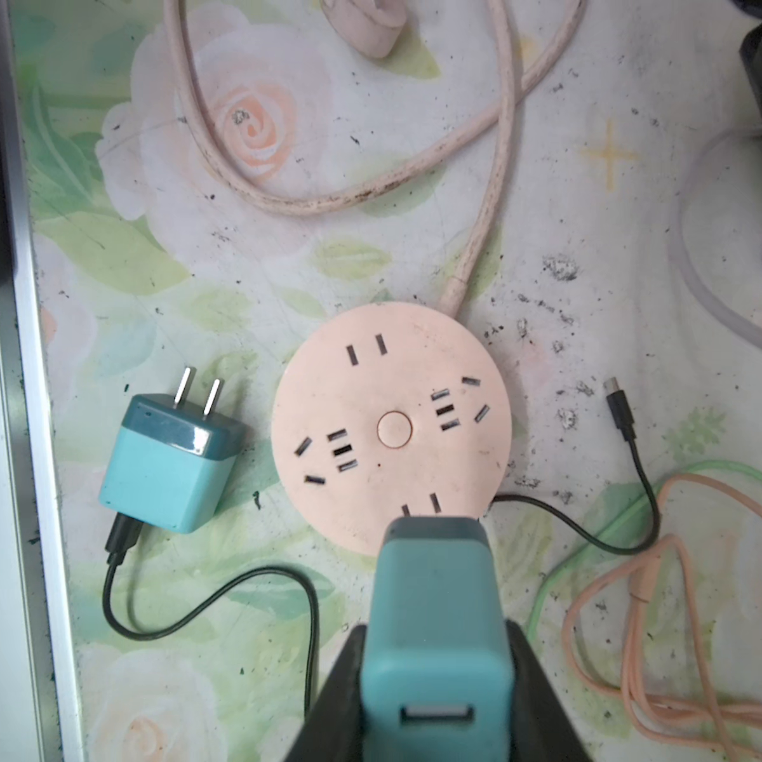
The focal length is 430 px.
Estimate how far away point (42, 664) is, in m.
0.196
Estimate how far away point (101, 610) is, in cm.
19.6
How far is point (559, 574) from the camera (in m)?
0.214
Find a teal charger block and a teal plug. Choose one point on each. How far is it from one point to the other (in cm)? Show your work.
Teal charger block: at (437, 678), depth ≈ 6.9 cm
Teal plug: at (178, 446), depth ≈ 17.3 cm
Difference in the image plane ≈ 10.7 cm
Depth difference = 17.3 - 6.9 = 10.4 cm
Straight-line distance = √(difference in the image plane² + depth difference²) = √(10.7² + 10.4²) = 14.9 cm
